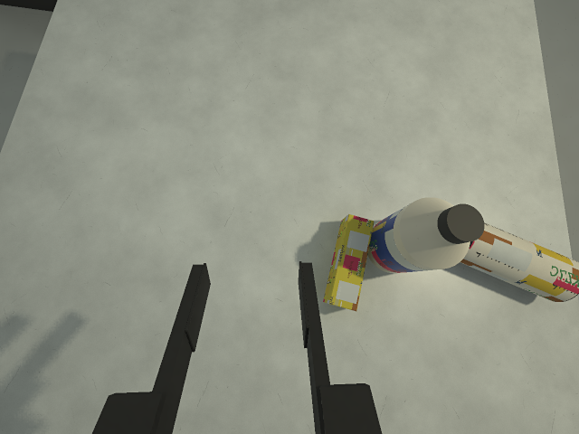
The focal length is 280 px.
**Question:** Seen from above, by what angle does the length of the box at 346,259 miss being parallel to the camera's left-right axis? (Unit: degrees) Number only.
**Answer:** 75

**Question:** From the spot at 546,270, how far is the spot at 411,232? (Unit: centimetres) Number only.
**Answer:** 18.2

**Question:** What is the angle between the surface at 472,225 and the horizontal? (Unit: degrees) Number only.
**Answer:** 0

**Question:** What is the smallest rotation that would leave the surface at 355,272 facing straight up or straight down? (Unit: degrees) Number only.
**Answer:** 0

